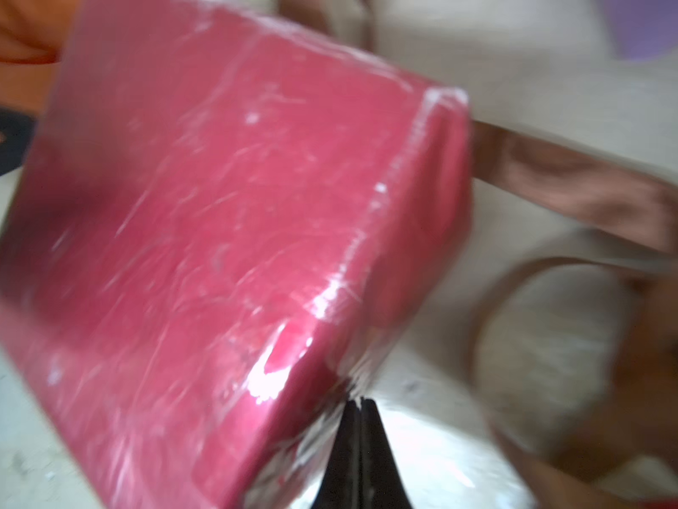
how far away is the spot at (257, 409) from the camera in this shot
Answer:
0.065 meters
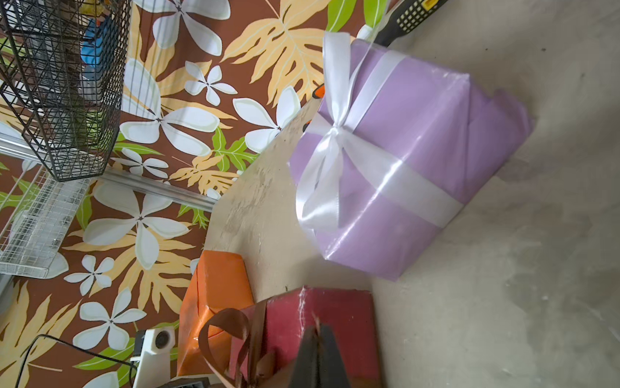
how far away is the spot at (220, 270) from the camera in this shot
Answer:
0.434 meters
